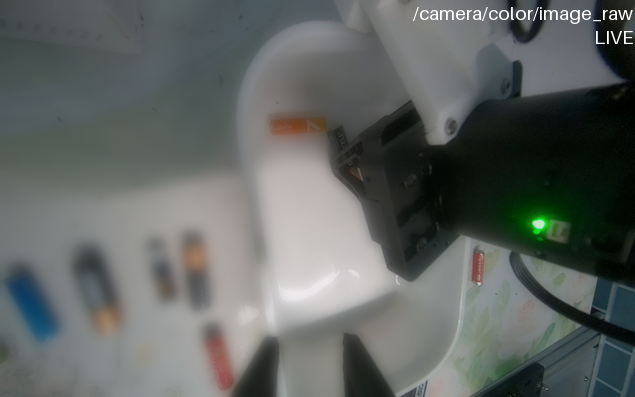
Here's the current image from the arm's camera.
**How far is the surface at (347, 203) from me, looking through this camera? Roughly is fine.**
201 millimetres

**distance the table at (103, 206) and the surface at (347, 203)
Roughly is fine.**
179 millimetres

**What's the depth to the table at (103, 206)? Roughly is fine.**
147 millimetres

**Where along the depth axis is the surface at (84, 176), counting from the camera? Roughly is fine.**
141 millimetres

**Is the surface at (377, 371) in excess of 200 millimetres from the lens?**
no

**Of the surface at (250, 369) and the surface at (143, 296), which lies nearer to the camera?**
the surface at (250, 369)

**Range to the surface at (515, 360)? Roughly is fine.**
375 millimetres

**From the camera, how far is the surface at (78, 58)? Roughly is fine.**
130 millimetres

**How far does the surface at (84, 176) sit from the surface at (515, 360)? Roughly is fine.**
600 millimetres

